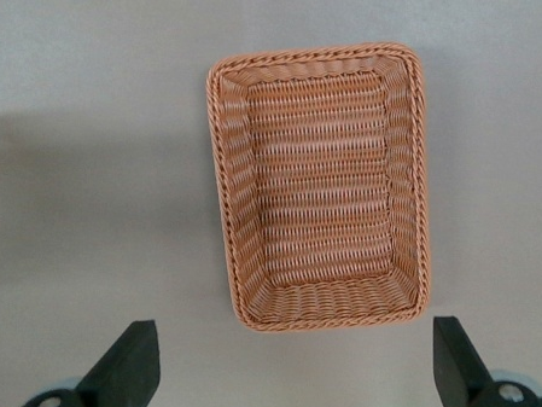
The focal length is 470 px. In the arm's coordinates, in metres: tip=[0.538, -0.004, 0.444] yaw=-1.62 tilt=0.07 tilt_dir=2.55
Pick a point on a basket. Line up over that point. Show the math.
Basket: pixel (318, 129)
Spot straight below the gripper: (328, 142)
Error right in the picture: about -0.014 m
Error up in the picture: about 0.015 m
Picture right, in the arm's axes = (cos(yaw), sin(yaw)) = (cos(-1.62), sin(-1.62)) = (-0.049, -0.999)
Picture up, in the arm's axes = (-sin(yaw), cos(yaw)) = (0.999, -0.049)
Move = error right * picture right + error up * picture up = -0.014 * (-0.049, -0.999) + 0.015 * (0.999, -0.049) = (0.016, 0.013) m
Target = tip + move = (0.538, -0.004) + (0.016, 0.013) = (0.554, 0.009) m
Distance to move = sqrt(0.016^2 + 0.013^2) = 0.021 m
Lined up before the move (within 0.02 m)? 0.021 >= 0.02, so no
